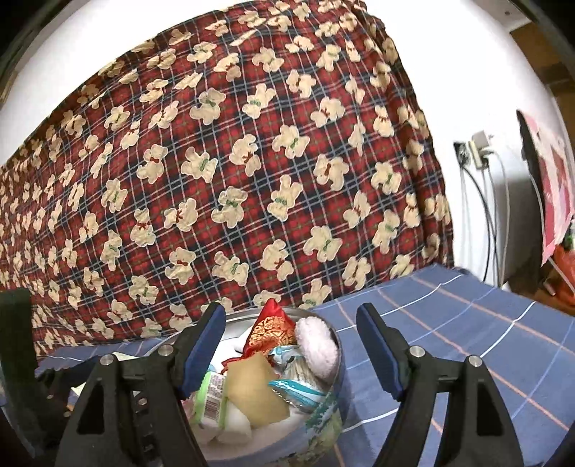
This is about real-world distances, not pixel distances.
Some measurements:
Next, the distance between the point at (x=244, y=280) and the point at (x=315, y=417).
My estimate is 329 mm.

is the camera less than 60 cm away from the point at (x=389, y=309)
yep

